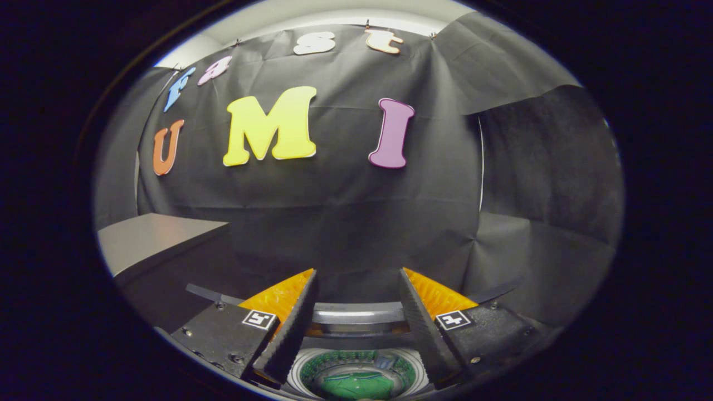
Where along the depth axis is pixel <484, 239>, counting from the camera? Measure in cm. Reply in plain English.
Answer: The estimated depth of pixel <484, 239> from the camera is 53.3 cm.
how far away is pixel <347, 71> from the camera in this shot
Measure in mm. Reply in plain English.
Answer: Pixel <347, 71> is at a depth of 501 mm.
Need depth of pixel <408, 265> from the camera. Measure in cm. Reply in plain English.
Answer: Along the camera's viewing axis, pixel <408, 265> is 71.0 cm out.
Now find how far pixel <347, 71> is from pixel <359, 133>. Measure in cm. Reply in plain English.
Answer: Pixel <359, 133> and pixel <347, 71> sit about 32.3 cm from each other.
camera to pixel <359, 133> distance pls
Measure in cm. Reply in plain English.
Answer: Pixel <359, 133> has a depth from the camera of 57.0 cm.
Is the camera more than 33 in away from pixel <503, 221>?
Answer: Nope.
